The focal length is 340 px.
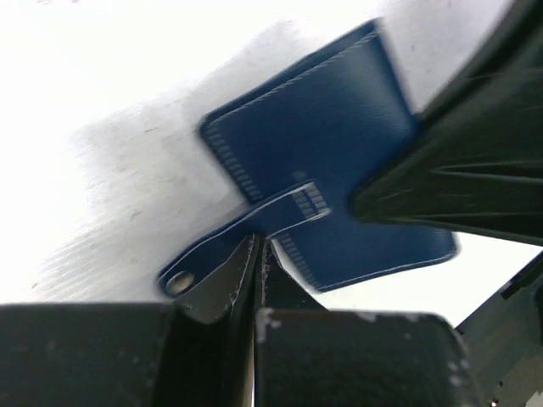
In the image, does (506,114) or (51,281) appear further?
(51,281)

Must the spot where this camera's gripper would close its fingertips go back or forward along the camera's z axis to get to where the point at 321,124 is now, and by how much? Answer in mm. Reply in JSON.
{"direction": "back", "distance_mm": 24}

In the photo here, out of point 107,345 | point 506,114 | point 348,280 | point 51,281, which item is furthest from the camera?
point 348,280

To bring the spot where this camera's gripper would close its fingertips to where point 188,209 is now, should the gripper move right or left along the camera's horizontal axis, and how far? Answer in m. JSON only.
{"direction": "left", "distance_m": 0.031}

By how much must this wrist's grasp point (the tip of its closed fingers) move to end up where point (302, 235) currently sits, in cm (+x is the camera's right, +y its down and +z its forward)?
(2.0, -0.4, 0.3)

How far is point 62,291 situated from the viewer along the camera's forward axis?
13.1 cm

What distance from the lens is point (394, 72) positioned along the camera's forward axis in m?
0.115

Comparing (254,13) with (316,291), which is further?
(316,291)

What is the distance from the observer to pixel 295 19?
0.153 metres

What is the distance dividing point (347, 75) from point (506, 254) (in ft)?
0.790

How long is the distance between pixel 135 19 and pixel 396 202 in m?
0.122

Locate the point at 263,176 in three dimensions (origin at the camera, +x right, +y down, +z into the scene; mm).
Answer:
(-3, -13, 141)

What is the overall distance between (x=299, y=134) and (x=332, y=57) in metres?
0.030

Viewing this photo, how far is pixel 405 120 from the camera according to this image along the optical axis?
12.1 centimetres

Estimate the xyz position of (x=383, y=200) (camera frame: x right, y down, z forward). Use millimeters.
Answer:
(45, -3, 131)

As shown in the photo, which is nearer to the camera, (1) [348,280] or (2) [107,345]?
(2) [107,345]

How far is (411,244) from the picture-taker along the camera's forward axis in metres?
0.145

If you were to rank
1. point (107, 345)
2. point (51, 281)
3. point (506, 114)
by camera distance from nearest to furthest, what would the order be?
1. point (107, 345)
2. point (506, 114)
3. point (51, 281)

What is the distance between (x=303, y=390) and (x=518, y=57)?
115 millimetres

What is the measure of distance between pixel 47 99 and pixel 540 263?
387 mm

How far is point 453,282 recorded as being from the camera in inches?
9.60

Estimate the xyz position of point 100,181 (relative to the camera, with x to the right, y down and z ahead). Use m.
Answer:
(-0.066, -0.010, 0.130)

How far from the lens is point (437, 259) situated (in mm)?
146

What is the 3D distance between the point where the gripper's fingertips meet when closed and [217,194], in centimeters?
3.0

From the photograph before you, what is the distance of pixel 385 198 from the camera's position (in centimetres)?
13.1

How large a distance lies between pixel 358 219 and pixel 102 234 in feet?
0.345

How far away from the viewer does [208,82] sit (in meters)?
0.141
